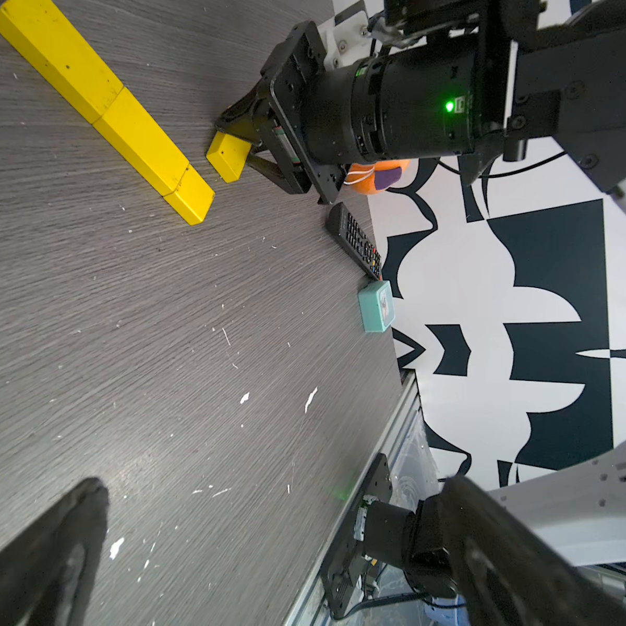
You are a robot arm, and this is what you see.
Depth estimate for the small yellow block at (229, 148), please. Approx. 301 mm.
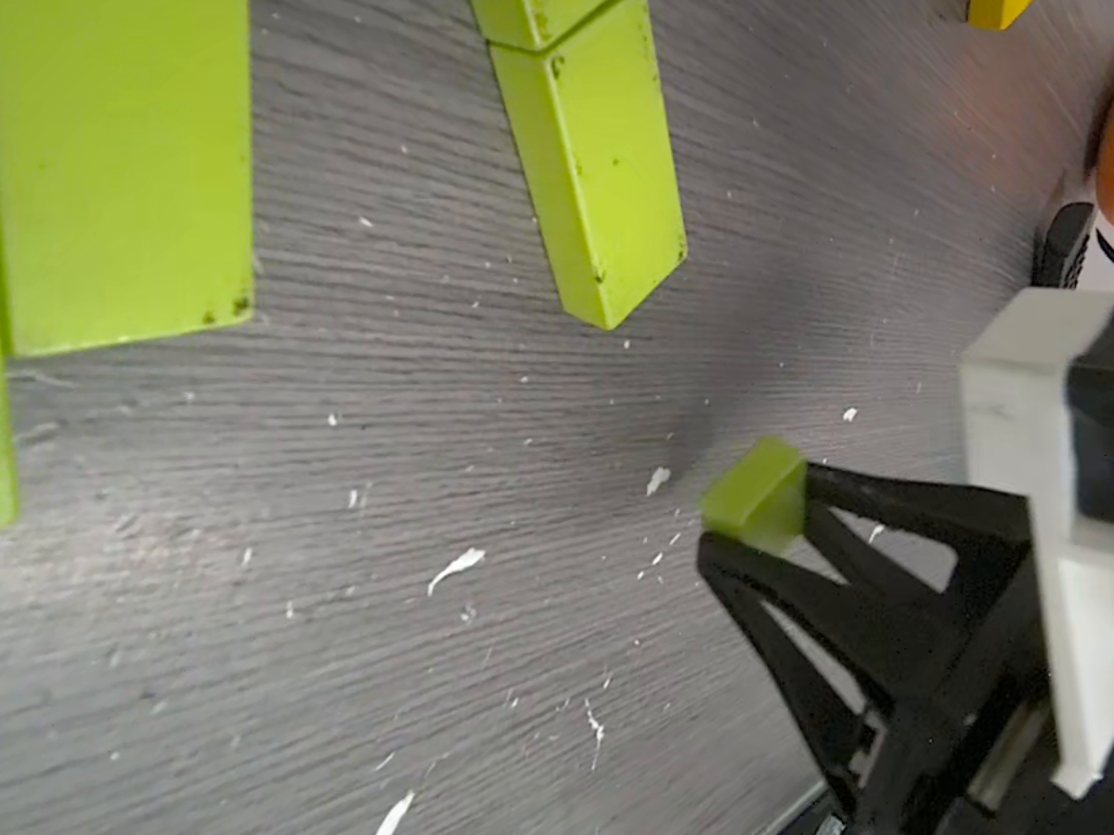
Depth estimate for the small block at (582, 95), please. Approx. 167 mm.
